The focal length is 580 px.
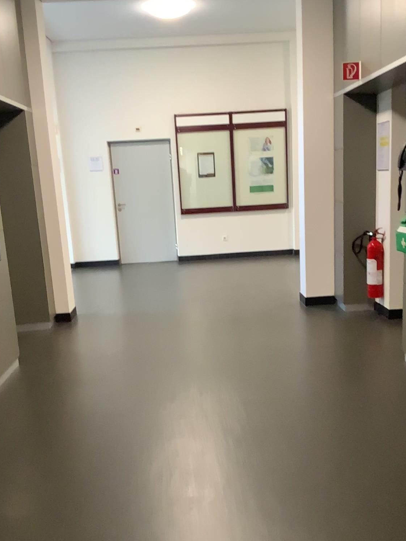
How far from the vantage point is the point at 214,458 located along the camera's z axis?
2888 millimetres

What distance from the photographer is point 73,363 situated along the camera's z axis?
4549 mm

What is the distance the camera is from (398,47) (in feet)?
12.7

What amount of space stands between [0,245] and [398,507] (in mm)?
3179

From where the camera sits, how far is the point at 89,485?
2.69m

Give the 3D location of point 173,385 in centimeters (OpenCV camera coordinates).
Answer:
(-20, 80, 395)

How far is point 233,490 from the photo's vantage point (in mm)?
2581

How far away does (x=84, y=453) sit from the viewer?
3.02 meters

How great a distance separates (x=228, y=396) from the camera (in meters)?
3.71

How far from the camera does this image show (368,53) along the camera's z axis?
14.6ft

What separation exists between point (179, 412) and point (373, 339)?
82.5 inches

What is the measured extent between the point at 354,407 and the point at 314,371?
26.9 inches

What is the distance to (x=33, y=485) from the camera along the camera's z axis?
273 centimetres

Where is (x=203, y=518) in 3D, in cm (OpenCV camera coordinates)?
(0, 105, 239)

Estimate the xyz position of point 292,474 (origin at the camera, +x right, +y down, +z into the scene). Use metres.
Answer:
(0.43, 0.97, 2.69)
